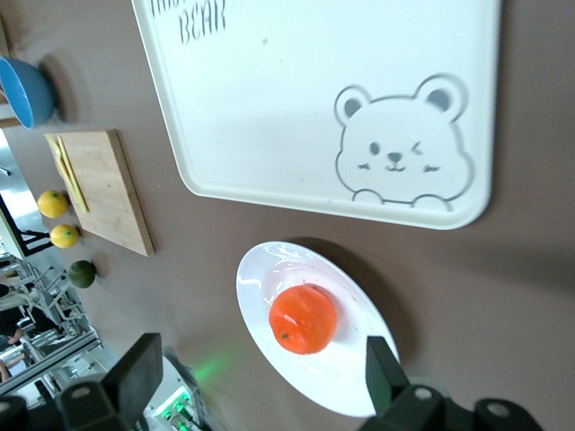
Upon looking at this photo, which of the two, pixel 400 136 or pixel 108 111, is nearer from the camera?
pixel 400 136

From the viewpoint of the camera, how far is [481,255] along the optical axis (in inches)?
10.41

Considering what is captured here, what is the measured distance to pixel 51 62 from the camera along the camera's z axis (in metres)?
0.639

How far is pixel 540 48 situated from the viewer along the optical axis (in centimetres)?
19.8

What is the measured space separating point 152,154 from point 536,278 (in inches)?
19.63

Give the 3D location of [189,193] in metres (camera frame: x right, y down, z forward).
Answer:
(-0.145, -0.034, 0.501)

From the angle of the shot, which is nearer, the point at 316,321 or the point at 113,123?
the point at 316,321

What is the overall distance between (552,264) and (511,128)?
9.8 centimetres

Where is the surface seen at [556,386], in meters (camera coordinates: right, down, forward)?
(0.204, 0.130, 0.265)

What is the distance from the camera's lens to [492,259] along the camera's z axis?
0.260m

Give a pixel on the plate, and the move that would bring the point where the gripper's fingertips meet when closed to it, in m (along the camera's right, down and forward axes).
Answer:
(269, 277), offset (-0.013, 0.013, 0.257)

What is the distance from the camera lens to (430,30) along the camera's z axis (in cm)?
22.6

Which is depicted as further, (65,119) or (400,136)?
(65,119)

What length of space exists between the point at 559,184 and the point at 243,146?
11.21 inches

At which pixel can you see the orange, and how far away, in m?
(303, 320), 0.352 m

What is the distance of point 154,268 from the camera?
69.0cm

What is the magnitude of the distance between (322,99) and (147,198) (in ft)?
1.333

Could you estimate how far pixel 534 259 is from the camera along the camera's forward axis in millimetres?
241

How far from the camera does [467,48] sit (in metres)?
0.217
